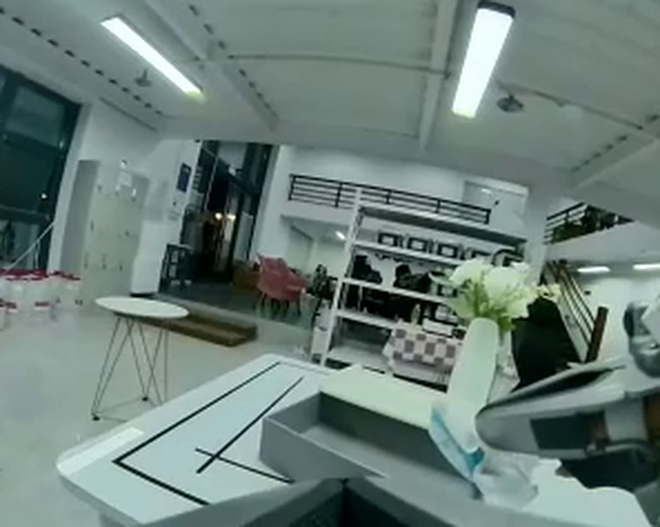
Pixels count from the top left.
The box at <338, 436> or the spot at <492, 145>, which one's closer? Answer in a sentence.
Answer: Between the box at <338, 436> and the spot at <492, 145>, the nearer to the camera turns out to be the box at <338, 436>.
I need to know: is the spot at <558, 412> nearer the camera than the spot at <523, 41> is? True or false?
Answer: true
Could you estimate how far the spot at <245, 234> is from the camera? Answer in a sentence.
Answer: The photo places the spot at <245, 234> at a depth of 4.93 metres.
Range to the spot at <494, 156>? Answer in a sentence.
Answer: The photo places the spot at <494, 156> at a depth of 3.54 metres.
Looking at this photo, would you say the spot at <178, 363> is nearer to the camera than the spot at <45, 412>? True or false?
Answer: false
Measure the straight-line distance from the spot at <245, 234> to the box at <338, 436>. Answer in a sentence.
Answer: The distance from the spot at <245, 234> to the box at <338, 436> is 4.74 metres.
